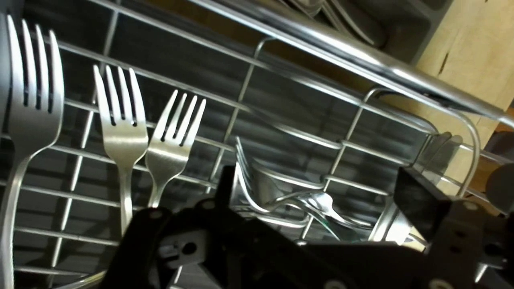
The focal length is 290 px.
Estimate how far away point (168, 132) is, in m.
0.200
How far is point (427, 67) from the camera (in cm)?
28.6
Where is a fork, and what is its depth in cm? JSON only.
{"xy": [123, 127], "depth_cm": 19.0}
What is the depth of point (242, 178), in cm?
20.1
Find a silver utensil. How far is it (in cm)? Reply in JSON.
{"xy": [168, 151], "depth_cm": 20.4}
